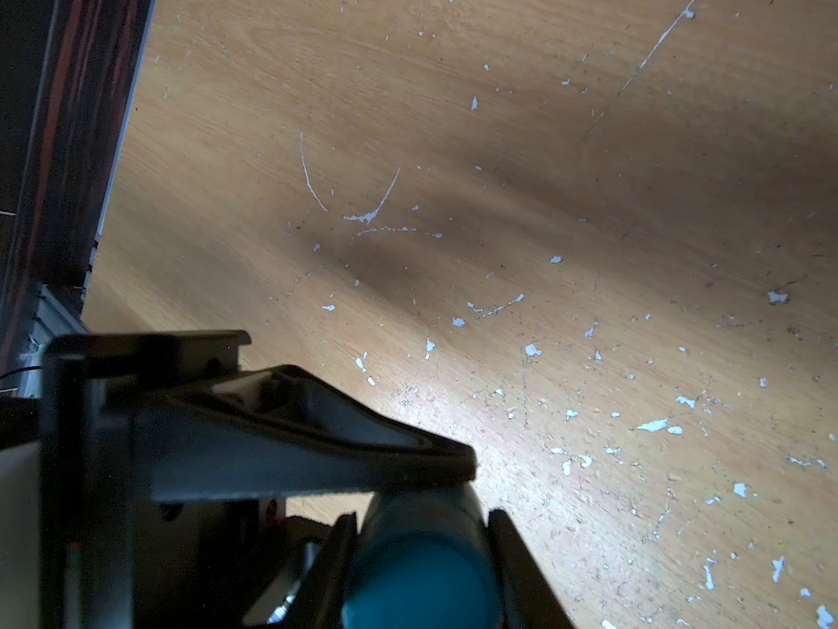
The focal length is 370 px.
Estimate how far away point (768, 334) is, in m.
0.180
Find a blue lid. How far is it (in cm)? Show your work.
Position in the image: (423, 591)
Edges: (346, 594), (497, 594)
Apparent size = 497 - 346 = 151 px
Real size: about 2.8 cm
Distance from the camera = focal length * real size / apparent size = 370 * 2.8 / 151 = 6.9 cm
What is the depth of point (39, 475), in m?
0.085
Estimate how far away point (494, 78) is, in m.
0.230
